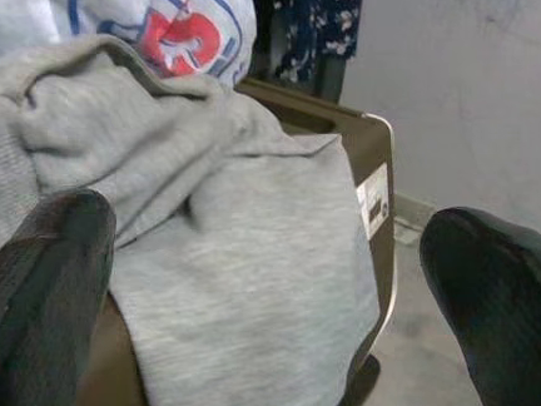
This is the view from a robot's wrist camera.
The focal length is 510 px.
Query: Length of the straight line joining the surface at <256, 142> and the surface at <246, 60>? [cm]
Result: Around 16.7 cm
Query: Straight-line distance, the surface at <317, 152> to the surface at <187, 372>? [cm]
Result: Around 17.7 cm
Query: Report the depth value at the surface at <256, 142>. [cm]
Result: Around 32.7 cm
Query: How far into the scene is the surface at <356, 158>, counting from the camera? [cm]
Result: Around 39.9 cm
